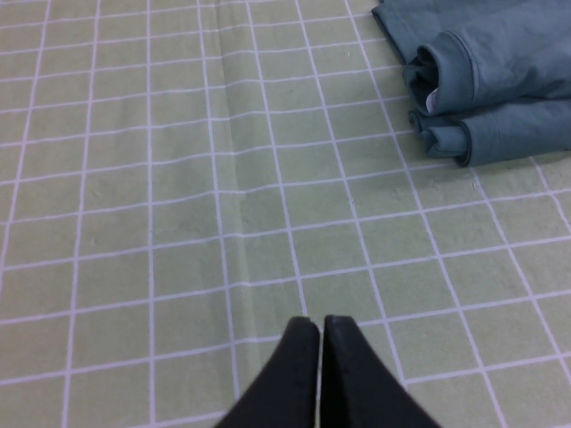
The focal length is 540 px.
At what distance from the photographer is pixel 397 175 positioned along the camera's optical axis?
40.9cm

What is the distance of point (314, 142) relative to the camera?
17.06 inches

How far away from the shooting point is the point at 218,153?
0.43 meters

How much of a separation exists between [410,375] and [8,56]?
1.491 feet

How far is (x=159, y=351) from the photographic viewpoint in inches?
13.03

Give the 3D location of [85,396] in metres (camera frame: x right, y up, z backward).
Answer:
(-0.115, -0.106, -0.316)

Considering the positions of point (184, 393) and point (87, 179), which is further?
point (87, 179)

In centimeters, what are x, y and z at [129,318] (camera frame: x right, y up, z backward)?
(-9.8, -6.6, -34.5)

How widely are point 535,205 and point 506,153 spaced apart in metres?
0.04

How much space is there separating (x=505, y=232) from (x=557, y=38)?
0.17m

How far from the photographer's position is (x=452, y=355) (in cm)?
32.1

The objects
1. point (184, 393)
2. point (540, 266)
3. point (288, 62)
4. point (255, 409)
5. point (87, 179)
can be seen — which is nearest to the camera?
point (255, 409)

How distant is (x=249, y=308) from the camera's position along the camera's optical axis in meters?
0.34

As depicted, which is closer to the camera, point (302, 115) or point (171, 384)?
point (171, 384)

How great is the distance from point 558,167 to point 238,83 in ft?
0.90

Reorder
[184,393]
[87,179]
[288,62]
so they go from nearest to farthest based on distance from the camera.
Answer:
[184,393] < [87,179] < [288,62]

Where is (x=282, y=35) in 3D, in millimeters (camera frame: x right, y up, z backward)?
(-2, 173, -522)

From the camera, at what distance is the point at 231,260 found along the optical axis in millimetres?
366

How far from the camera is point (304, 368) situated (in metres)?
0.09

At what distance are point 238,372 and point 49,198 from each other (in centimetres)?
20.1

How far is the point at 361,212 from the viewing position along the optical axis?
15.31 inches

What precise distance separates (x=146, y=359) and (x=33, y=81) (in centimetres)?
29.8

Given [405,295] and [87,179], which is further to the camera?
[87,179]
